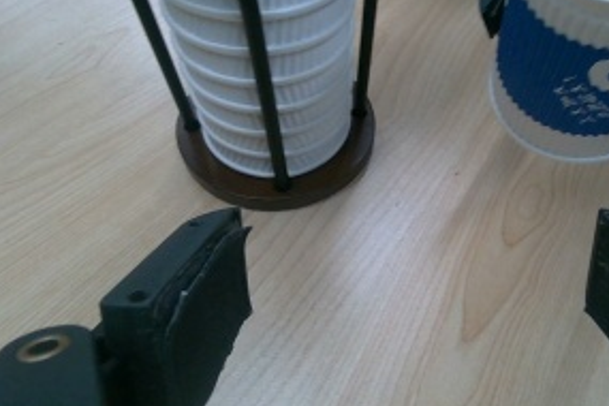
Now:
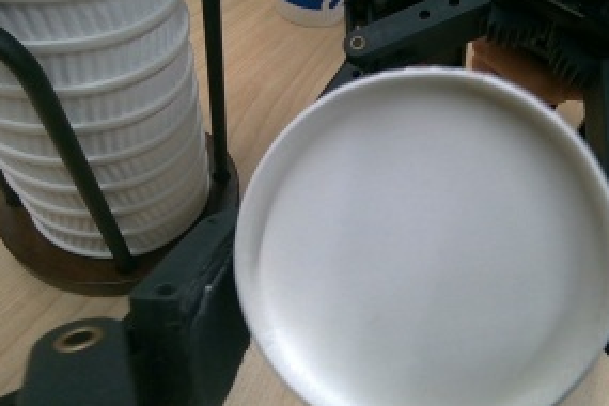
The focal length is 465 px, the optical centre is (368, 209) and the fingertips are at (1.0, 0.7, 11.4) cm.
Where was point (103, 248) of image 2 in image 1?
[265, 168]
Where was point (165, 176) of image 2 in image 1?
[323, 102]
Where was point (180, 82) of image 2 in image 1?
[346, 13]
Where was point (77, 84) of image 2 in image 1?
[274, 8]
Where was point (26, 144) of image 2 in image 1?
[222, 65]
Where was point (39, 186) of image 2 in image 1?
[224, 106]
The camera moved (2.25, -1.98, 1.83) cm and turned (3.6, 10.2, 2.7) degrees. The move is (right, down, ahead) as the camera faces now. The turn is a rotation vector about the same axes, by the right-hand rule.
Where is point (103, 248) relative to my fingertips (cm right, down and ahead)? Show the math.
In image 1: (265, 168)
Lens distortion: small
Corrected for the turn = (265, 168) rotated by (-3.6, -10.2, -2.7) degrees = (173, 203)
Disparity in x = 173 - 103 = 70 px
Pixels from centre = 173 - 368 = -195 px
Depth = (focal length · move right - pixels from centre · move ahead) / disparity = (465 · 2.25 - (-195) · 1.83) / 70 = (1046.25 - (-356.85)) / 70 = 1403.1 / 70 = 20.0 cm
Right of the camera = (x - centre x) · depth / focal length = (103 - 368) · 20.0 / 465 = -11.4 cm
Down from the camera = (y - centre y) · depth / focal length = (248 - 209) · 20.0 / 465 = 1.7 cm
From the fingertips = (right, down, depth) - fingertips = (-11.4, 1.7, 20.0) - (1.0, 0.7, 11.4) = (-12.4, 1.0, 8.6) cm
Between the fingers? no
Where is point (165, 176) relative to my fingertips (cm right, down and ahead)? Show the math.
In image 1: (323, 102)
Lens distortion: small
Corrected for the turn = (323, 102) rotated by (-3.6, -10.2, -2.7) degrees = (234, 134)
Disparity in x = 234 - 165 = 69 px
Pixels from centre = 234 - 368 = -134 px
Depth = (focal length · move right - pixels from centre · move ahead) / disparity = (465 · 2.25 - (-134) · 1.83) / 69 = (1046.25 - (-245.22)) / 69 = 1291.47 / 69 = 18.7 cm
Right of the camera = (x - centre x) · depth / focal length = (165 - 368) · 18.7 / 465 = -8.2 cm
Down from the camera = (y - centre y) · depth / focal length = (176 - 209) · 18.7 / 465 = -1.3 cm
From the fingertips = (right, down, depth) - fingertips = (-8.2, -1.3, 18.7) - (1.0, 0.7, 11.4) = (-9.2, -2.0, 7.3) cm
Between the fingers? no
